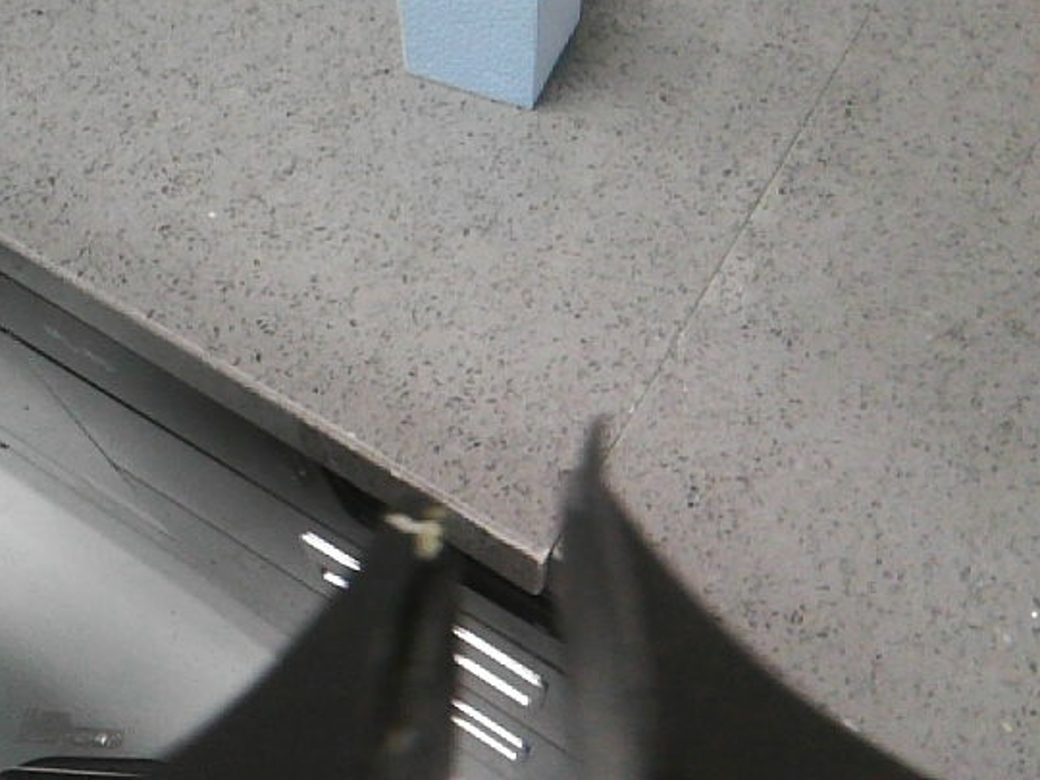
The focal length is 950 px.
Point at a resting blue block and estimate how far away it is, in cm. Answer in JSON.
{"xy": [480, 33], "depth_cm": 37.7}
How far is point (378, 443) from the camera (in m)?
0.317
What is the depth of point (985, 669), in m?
0.279
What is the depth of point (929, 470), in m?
0.313
